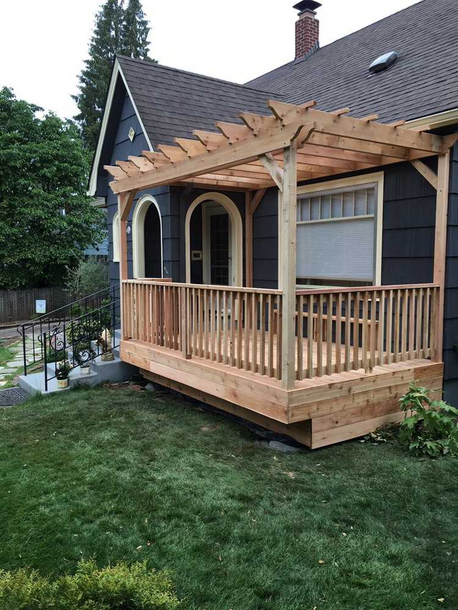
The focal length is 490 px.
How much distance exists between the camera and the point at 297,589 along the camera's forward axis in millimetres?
2709

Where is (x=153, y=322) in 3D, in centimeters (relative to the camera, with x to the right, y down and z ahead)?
(-102, 24, 666)

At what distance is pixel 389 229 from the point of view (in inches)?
236

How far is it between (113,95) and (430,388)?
729cm

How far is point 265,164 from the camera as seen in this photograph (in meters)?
4.46

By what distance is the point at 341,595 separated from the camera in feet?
8.76

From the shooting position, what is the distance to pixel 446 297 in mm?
5445

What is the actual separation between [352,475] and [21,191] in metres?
15.7

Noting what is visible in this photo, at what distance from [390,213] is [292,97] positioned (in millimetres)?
4700

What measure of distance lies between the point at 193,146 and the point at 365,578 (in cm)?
433

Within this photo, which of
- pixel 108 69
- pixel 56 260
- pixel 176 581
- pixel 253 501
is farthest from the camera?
pixel 108 69

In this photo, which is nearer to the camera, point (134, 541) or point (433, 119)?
point (134, 541)

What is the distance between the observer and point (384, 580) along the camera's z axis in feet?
9.11

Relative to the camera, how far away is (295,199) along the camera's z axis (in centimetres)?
425

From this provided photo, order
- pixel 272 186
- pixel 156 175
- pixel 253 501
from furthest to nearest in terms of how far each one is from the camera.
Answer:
pixel 272 186 → pixel 156 175 → pixel 253 501

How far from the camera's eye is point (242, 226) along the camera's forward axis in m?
8.22

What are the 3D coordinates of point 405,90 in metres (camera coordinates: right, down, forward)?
(2.32, -2.83, 6.47)

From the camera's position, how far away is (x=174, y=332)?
20.6 feet

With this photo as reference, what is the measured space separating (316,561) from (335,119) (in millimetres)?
3467

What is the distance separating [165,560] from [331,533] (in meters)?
1.12

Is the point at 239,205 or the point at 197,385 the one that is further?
the point at 239,205

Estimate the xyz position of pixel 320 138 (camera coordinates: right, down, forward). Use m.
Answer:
(0.84, -1.53, 4.51)

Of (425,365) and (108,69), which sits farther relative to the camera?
(108,69)
